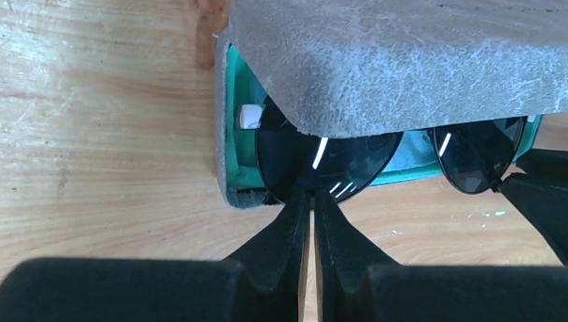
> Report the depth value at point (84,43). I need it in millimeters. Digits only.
126
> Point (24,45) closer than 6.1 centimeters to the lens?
No
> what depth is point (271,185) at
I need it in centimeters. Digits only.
14.8
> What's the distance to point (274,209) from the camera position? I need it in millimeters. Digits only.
181
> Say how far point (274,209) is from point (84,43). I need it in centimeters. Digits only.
9.7
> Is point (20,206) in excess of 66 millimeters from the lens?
Yes
